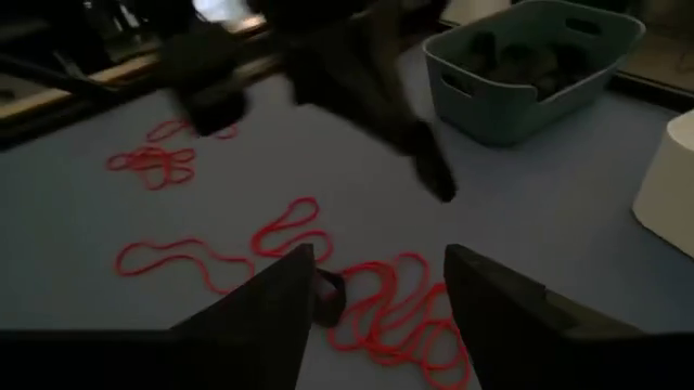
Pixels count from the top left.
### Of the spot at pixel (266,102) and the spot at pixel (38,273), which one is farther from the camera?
The spot at pixel (266,102).

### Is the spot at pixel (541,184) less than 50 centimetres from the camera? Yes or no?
Yes.

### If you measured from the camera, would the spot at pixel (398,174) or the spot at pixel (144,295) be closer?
The spot at pixel (144,295).

